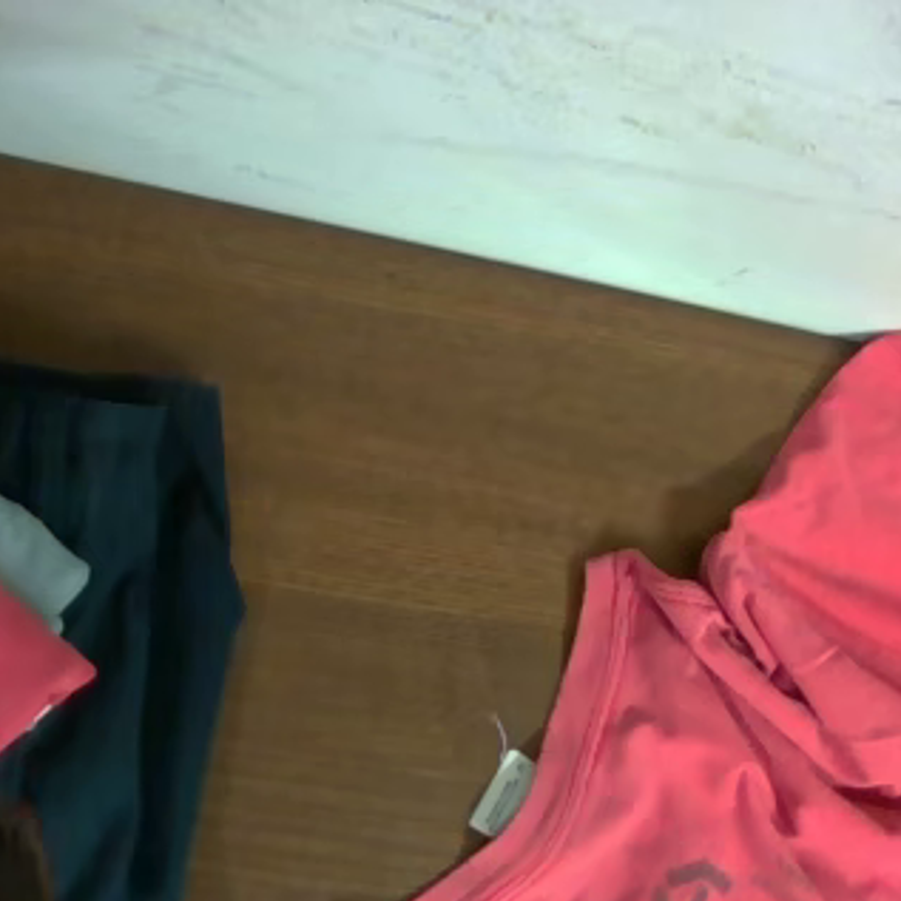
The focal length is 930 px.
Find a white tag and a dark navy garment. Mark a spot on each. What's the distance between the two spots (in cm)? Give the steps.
White tag: pixel (501, 800), depth ≈ 34.4 cm
Dark navy garment: pixel (95, 450), depth ≈ 28.6 cm
Gap across the image ≈ 17.9 cm
Depth gap = 34.4 - 28.6 = 5.8 cm
Distance = sqrt(gap across the image^2 + depth gap^2) = sqrt(17.9^2 + 5.8^2) = 18.8 cm
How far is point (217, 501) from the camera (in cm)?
32.6
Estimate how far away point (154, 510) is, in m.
0.31
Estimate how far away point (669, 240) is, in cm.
35.3
